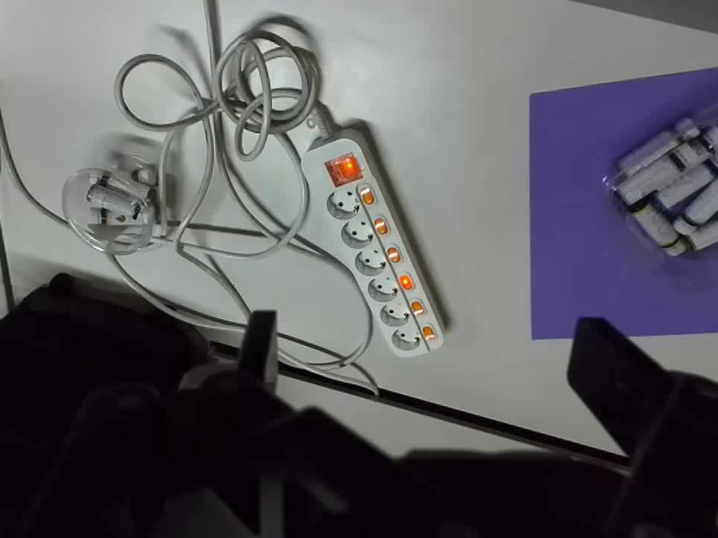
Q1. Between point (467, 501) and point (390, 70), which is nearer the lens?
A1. Point (467, 501)

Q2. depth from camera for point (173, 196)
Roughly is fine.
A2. About 72 cm

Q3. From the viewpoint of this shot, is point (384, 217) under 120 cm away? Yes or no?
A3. Yes

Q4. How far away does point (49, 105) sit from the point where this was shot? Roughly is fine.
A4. About 67 cm

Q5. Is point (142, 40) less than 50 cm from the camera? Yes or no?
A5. No

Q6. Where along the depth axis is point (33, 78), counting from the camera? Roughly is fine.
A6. About 66 cm

